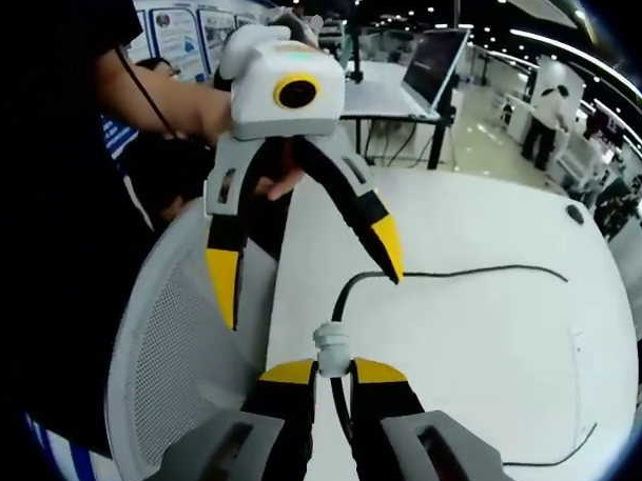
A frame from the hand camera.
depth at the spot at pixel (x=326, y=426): 20.1 centimetres
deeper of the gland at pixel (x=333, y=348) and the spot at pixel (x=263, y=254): the spot at pixel (x=263, y=254)
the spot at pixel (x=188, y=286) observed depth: 22.9 centimetres
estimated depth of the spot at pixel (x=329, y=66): 10.3 centimetres
